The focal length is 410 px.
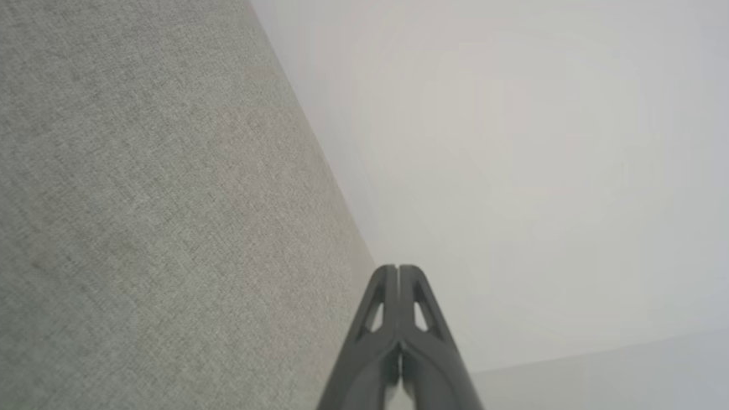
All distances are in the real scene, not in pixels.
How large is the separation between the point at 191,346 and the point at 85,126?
0.106m

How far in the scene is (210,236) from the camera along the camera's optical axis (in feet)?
0.739

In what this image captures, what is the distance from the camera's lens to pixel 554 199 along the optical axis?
0.610 metres

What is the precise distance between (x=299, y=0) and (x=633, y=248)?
0.621 meters

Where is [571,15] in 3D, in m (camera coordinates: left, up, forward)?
(-0.251, 0.231, 0.475)

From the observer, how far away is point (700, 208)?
0.558 metres

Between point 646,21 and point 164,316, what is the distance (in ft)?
1.866

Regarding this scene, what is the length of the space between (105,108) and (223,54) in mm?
123

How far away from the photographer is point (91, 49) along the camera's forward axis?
19.0 cm

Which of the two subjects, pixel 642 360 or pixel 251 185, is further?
pixel 642 360

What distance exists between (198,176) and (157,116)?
0.036 metres

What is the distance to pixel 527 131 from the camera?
56.3 centimetres

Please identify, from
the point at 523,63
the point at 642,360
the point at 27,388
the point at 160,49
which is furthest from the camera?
the point at 642,360

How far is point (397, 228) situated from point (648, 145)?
39.4 centimetres

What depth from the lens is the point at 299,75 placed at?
0.584 m

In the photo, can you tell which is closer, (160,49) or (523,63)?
(160,49)

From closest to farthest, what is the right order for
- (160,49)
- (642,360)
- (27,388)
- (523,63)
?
1. (27,388)
2. (160,49)
3. (523,63)
4. (642,360)

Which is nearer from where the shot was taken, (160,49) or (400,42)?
(160,49)

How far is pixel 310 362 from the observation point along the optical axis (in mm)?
278

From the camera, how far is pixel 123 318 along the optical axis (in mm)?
170

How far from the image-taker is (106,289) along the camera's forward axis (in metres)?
0.167

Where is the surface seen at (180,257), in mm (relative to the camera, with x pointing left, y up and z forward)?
(88, -26, 204)

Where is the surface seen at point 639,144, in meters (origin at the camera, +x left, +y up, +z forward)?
(-0.382, 0.084, 0.534)
